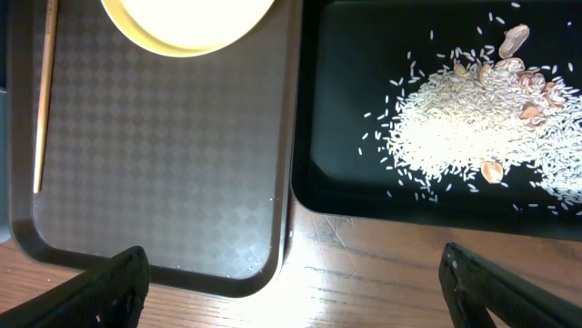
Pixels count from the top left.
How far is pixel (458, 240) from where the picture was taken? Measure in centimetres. Roughly 25.1 cm.
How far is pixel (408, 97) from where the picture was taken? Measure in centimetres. Roughly 24.7 cm.
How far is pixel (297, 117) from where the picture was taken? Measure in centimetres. Roughly 25.4 cm.
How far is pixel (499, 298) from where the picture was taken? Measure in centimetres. Roughly 6.7 cm.
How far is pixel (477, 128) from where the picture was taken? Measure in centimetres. Roughly 23.8 cm.
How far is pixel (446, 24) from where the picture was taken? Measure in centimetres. Roughly 23.8 cm.
